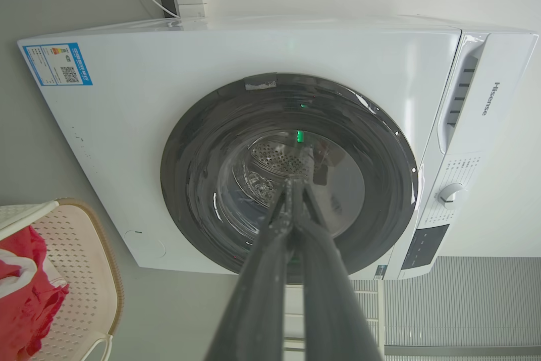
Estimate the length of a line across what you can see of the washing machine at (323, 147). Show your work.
Real size ~ 85.8 cm
Edge pixels: (71, 146), (490, 148)
Size in pixels = sqrt((490 - 71)**2 + (148 - 146)**2) = 419 px
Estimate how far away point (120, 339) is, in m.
0.674
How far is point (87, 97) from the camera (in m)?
0.444
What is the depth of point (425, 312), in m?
1.513
